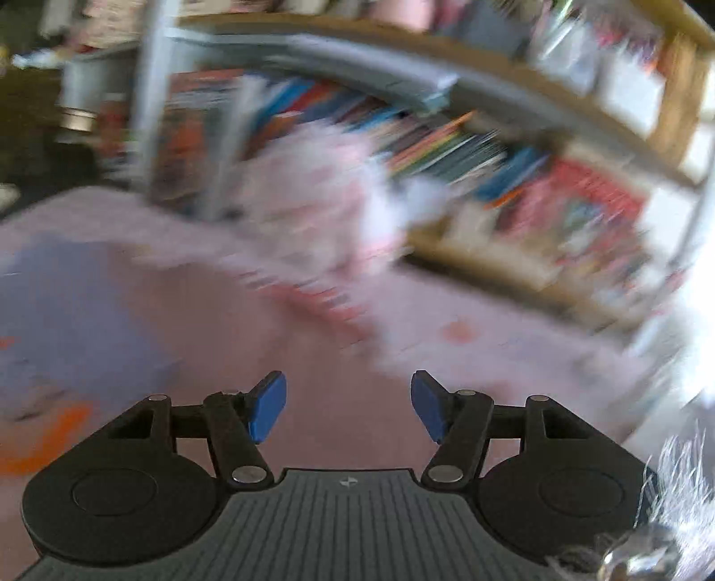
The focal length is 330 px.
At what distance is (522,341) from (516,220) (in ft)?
0.65

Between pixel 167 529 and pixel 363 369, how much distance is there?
257mm

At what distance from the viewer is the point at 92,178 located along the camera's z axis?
55.2 centimetres

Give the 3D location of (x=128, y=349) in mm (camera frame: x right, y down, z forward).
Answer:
(-179, 42, 231)

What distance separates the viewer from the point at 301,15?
0.33m

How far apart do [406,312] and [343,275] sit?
9.2 centimetres

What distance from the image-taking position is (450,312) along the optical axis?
0.40 metres

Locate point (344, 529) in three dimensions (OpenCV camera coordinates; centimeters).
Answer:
(0.0, 3.6, 4.3)

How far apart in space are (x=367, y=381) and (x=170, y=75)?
565 mm

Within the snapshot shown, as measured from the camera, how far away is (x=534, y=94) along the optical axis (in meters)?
0.38

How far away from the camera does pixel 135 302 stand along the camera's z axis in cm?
27.9

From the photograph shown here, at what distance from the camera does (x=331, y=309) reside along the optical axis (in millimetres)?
353

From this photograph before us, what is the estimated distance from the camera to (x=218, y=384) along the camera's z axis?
238 millimetres

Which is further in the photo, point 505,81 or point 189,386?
point 505,81

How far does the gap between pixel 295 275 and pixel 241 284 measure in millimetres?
67

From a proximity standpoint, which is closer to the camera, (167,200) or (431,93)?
(431,93)

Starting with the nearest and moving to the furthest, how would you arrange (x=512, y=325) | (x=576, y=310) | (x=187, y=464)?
(x=187, y=464), (x=512, y=325), (x=576, y=310)

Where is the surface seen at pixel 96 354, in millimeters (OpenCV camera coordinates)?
(-204, 46, 215)

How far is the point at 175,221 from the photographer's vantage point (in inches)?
17.68

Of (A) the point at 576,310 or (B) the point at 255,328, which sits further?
(A) the point at 576,310

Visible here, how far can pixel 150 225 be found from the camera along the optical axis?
0.43 m

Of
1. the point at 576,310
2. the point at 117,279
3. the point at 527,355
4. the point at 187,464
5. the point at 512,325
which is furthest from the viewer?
the point at 576,310

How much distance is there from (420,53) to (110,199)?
0.58m
